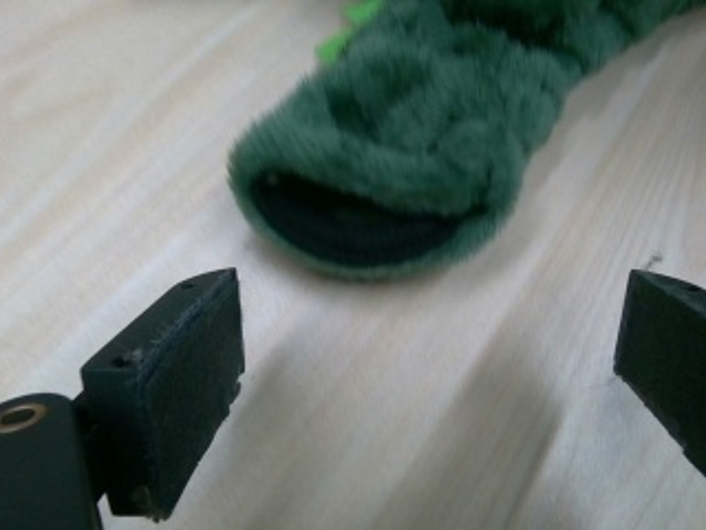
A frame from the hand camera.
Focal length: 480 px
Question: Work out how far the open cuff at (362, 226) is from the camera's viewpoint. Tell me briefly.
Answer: From where the picture was taken, the open cuff at (362, 226) is about 4.4 in away.

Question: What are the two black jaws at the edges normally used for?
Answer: Gripping and picking things up

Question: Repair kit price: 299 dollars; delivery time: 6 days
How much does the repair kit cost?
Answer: 299 dollars

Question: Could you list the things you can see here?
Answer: I can see a fuzzy green plush item with an opening at its end, two black gripper fingers and a light wood-grain surface.

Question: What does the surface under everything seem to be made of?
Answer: It seems to be made of pale wood or a wood-look material.

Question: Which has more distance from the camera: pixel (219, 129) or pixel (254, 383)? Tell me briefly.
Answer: Seen from the camera, of pixel (254, 383) and pixel (219, 129) the further one is pixel (219, 129).

